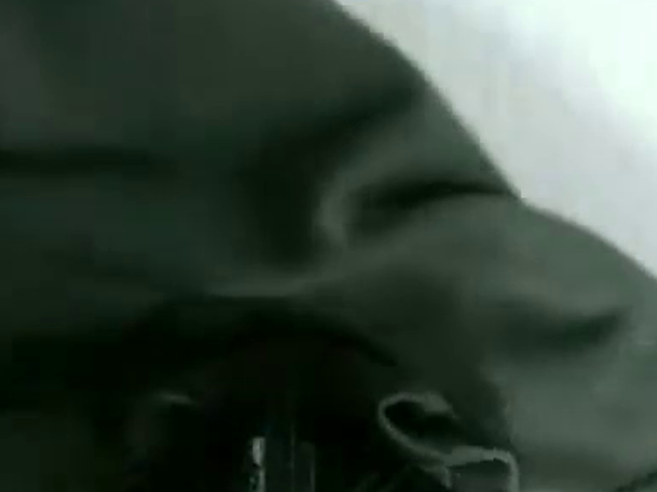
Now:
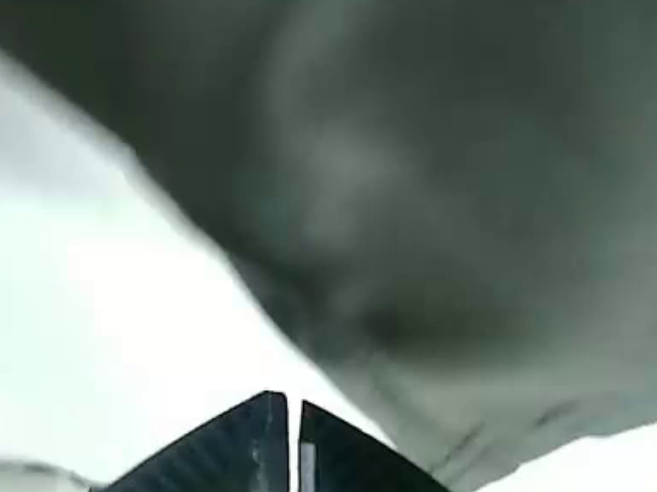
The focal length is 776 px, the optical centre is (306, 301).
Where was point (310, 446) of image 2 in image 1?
on the gripper
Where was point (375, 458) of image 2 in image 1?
on the gripper
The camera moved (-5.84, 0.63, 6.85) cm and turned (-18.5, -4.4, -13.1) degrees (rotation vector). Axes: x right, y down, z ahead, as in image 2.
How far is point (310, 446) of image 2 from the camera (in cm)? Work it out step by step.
Match in image 1: it moves with the camera, so can't triangulate
Depth by eye ~ 12.0 cm
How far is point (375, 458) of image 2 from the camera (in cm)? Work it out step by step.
Match in image 1: it moves with the camera, so can't triangulate
Depth by eye ~ 11.3 cm
